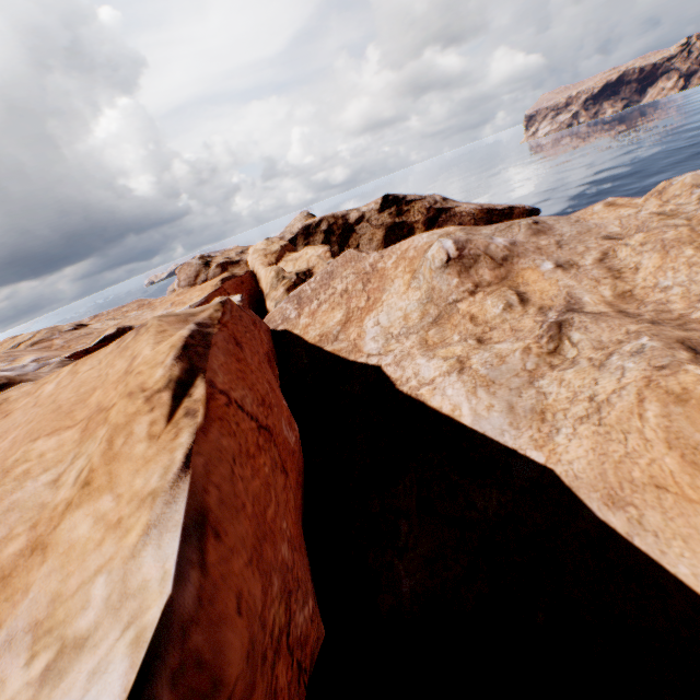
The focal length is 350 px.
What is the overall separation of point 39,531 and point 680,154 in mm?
76341

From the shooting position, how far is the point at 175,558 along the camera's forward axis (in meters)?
3.05

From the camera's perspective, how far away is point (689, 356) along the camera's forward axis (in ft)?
33.5

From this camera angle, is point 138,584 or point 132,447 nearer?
point 138,584

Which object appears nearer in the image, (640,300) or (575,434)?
(575,434)

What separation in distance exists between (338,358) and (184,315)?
529 inches

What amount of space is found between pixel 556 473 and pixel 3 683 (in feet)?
38.5

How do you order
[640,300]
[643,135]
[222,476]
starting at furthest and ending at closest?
[643,135] → [640,300] → [222,476]

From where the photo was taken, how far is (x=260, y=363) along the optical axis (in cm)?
884

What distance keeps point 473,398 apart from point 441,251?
29.8 ft

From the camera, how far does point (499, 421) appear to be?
1252cm

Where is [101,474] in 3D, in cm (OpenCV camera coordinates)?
(-311, 155, 437)

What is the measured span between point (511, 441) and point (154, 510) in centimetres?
1129

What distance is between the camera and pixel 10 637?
10.2 ft

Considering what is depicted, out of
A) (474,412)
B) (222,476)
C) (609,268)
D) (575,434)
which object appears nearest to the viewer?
(222,476)

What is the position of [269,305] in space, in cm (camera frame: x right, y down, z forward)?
(-787, -434, 3428)

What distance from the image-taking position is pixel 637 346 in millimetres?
11234

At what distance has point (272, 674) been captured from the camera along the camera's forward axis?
382cm

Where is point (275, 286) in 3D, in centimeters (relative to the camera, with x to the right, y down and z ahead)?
(-751, -641, 3506)

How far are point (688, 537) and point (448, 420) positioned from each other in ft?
22.4

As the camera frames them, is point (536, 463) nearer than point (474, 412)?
Yes

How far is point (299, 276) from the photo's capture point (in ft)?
117

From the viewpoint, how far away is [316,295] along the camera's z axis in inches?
1011
